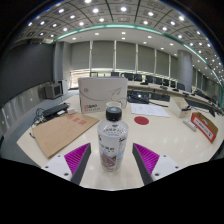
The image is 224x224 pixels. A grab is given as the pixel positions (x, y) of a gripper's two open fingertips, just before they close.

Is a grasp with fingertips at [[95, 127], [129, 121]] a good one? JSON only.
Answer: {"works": true}

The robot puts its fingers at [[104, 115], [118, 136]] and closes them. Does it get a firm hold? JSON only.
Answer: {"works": true}

